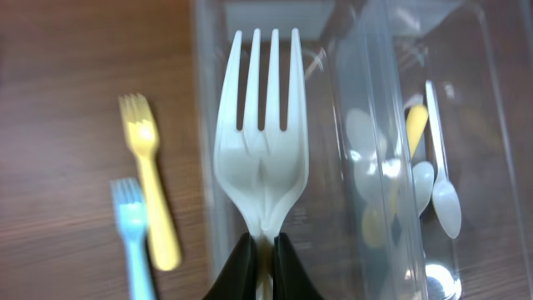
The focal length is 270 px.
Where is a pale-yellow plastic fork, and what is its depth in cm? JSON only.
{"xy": [141, 134], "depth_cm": 25.1}
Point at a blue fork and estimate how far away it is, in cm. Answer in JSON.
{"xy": [128, 199], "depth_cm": 24.6}
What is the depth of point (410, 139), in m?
0.286
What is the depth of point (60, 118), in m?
0.247
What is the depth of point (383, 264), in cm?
27.6
